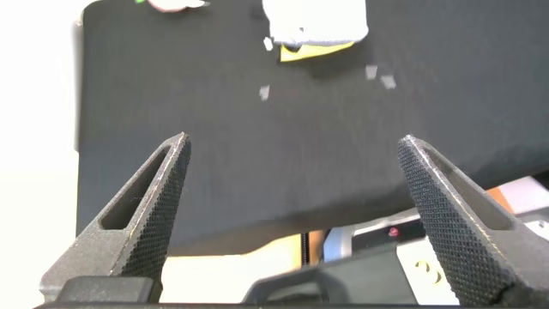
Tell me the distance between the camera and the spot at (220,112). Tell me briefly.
That's 0.511 m.
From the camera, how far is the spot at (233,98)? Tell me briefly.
Somewhere near 0.521 m.
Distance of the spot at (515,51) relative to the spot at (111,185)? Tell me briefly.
0.768 m
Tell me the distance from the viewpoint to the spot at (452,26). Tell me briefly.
Its depth is about 0.542 m.
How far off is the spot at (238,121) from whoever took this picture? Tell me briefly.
0.501 m, roughly.
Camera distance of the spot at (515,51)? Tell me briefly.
0.510 m or so.
